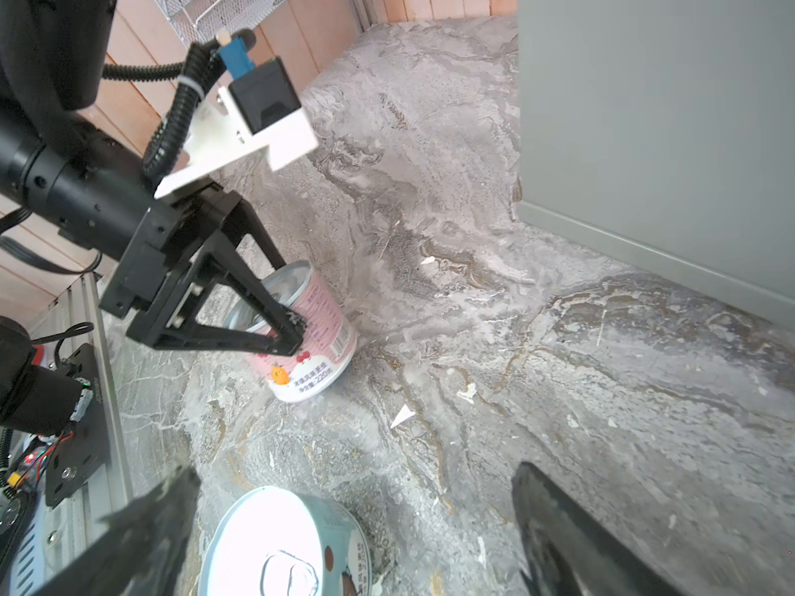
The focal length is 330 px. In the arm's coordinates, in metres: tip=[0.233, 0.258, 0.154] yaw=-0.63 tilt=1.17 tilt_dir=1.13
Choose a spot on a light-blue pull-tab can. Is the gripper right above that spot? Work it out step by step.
Light-blue pull-tab can: pixel (284, 542)
Going straight down, the gripper lands at: (445, 526)
Offset right in the picture ≈ -0.072 m
Offset up in the picture ≈ -0.007 m
Picture right, in the arm's axes = (cos(yaw), sin(yaw)) = (cos(-0.63), sin(-0.63)) = (0.808, -0.589)
Picture up, in the arm's axes = (-sin(yaw), cos(yaw)) = (0.589, 0.808)
Move = offset right × picture right + offset up × picture up = -0.072 × (0.808, -0.589) + (-0.007) × (0.589, 0.808) = (-0.062, 0.037) m
Goal = tip + move = (0.233, 0.258) + (-0.062, 0.037) = (0.171, 0.295) m
Distance to move = √((-0.062)² + 0.037²) = 0.072 m
Lined up (within 0.02 m)? 0.072 ≥ 0.02, so no
